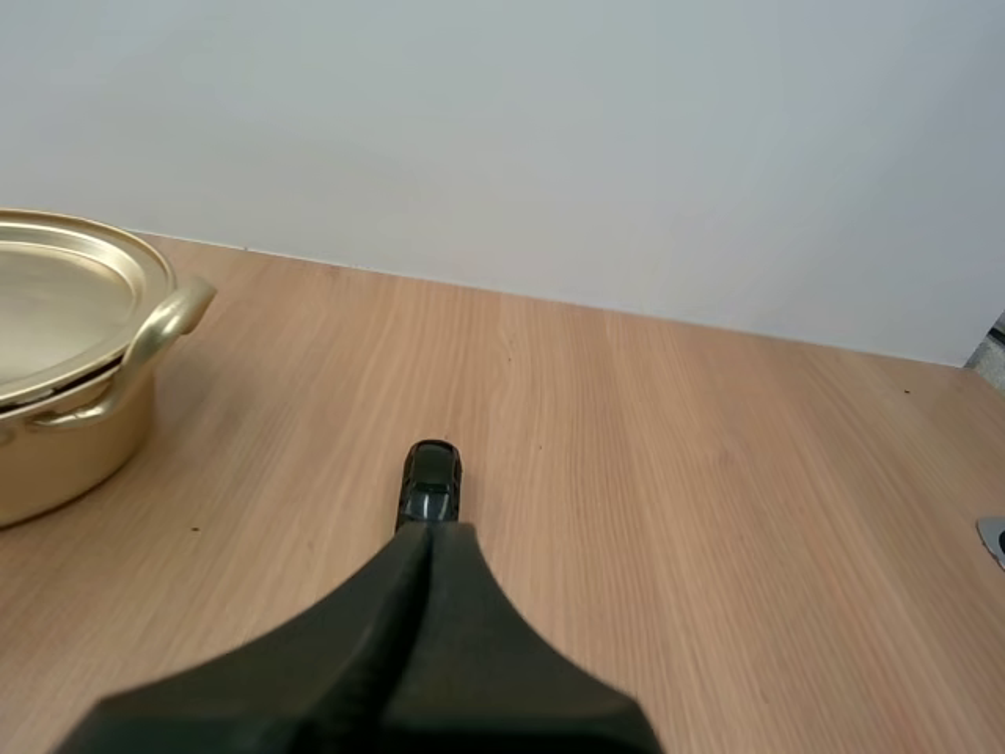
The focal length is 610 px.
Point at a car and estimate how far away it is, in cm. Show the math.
Location: (431, 479)
Opposite edges: (402, 484), (460, 488)
Span in pixels = sqrt((460 - 402)^2 + (488 - 484)^2) = 58 px
True span ≈ 2.6 cm
Distance = focal length * true span / span in pixels = 610 * 2.6 / 58 = 27.3 cm
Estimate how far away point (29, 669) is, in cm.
20.2
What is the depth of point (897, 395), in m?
0.460
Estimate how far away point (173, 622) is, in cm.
22.3
